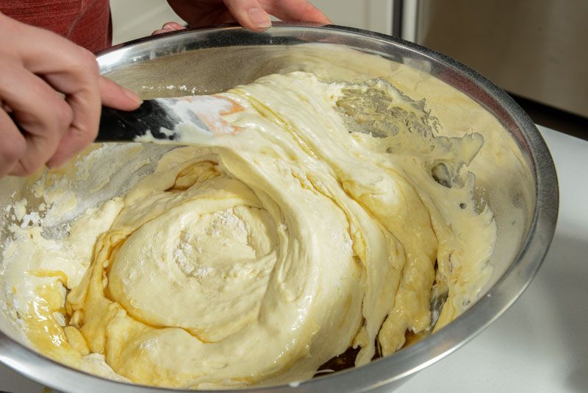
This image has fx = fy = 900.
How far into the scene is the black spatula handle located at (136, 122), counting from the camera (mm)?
~506 millimetres
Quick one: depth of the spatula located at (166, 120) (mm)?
~526 millimetres
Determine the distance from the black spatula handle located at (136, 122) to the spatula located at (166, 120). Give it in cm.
~2.5 centimetres
